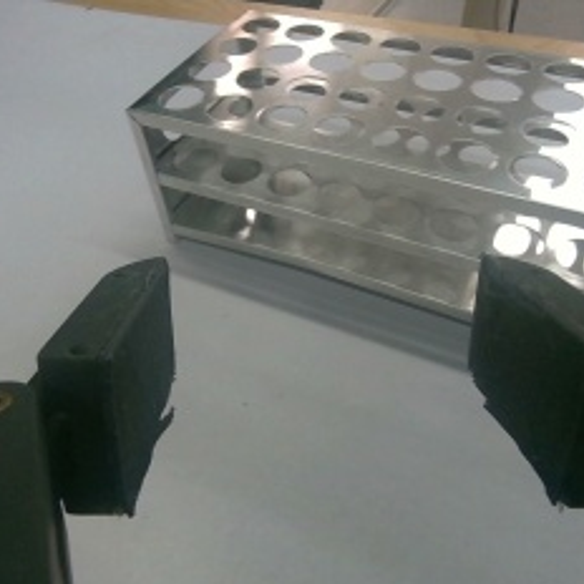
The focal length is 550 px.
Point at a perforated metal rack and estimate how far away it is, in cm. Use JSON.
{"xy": [368, 154], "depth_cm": 18.8}
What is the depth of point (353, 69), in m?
0.227
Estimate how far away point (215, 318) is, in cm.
23.9
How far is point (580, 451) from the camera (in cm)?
7.8
